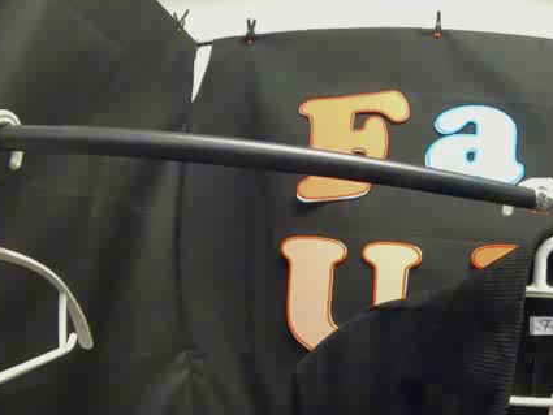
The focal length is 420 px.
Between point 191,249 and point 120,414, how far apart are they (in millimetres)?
517

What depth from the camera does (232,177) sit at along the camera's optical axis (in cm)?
113.1

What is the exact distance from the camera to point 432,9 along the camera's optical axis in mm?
1156

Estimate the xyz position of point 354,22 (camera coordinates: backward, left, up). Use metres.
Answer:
(-1.214, -0.206, 0.681)

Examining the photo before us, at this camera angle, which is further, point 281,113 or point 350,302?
point 281,113

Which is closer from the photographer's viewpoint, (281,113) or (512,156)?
(512,156)

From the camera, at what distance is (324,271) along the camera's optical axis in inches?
37.93

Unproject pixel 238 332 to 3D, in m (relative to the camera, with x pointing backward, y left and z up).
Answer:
(-1.020, 0.108, -0.353)

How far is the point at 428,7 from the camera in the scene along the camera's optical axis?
1.166 meters

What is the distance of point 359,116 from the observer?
1062 millimetres

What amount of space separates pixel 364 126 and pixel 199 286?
2.088 feet

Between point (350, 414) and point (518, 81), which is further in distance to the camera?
point (518, 81)

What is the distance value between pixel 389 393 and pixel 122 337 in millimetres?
786

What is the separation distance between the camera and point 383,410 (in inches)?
10.42

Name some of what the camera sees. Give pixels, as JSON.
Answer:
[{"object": "black rail", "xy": [245, 152]}]

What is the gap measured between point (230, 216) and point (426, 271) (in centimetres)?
52.5

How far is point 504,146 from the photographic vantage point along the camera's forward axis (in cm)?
89.7

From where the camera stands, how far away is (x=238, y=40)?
4.325 feet
